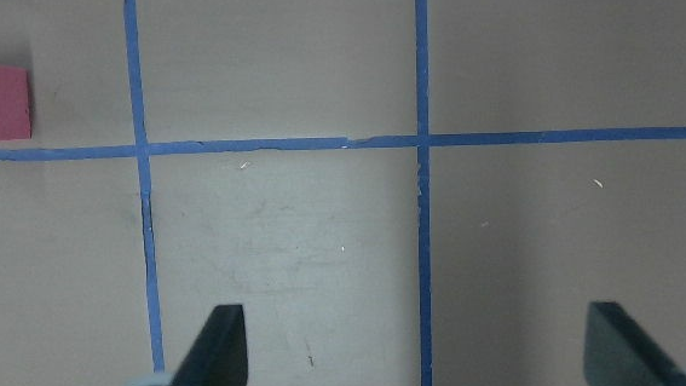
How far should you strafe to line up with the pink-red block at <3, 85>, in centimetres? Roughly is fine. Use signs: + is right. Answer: -32
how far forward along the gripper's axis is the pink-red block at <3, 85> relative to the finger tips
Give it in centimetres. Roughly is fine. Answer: 30
